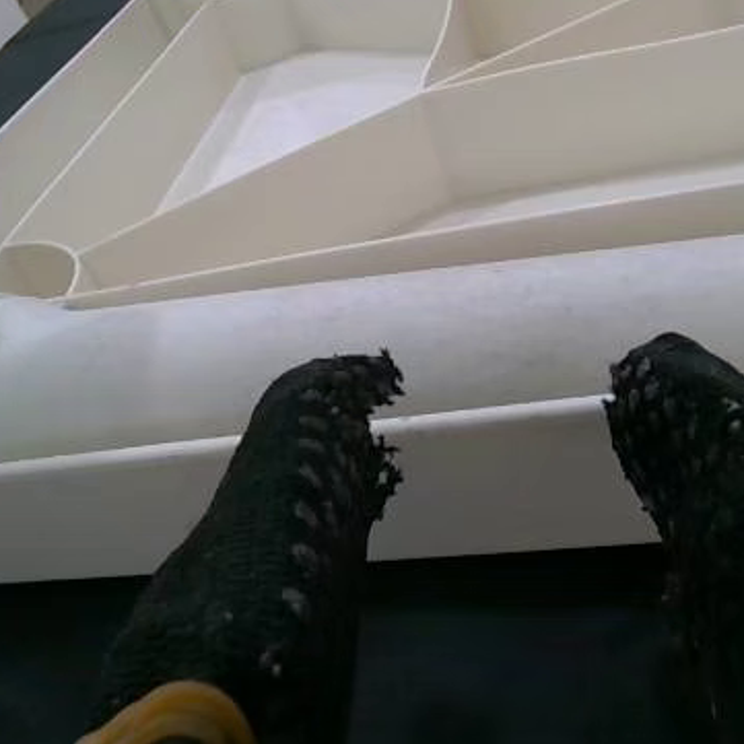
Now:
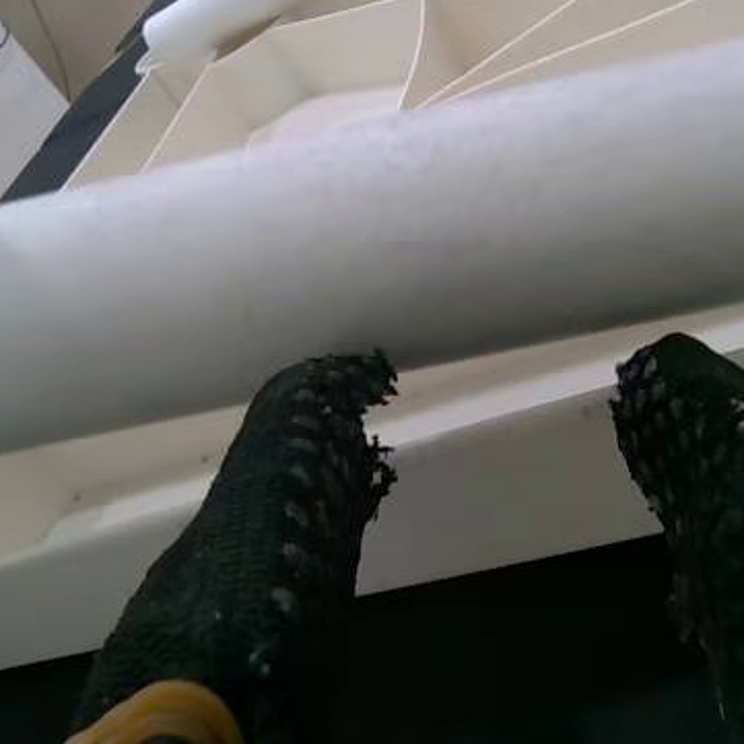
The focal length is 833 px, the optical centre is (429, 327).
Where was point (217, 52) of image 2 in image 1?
out of view
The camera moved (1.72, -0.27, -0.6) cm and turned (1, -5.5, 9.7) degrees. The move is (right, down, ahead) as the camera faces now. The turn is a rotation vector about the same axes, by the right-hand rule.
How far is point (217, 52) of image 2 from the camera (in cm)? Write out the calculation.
Same point in image 1: out of view, so can't triangulate
Depth by eye ≈ 36.0 cm
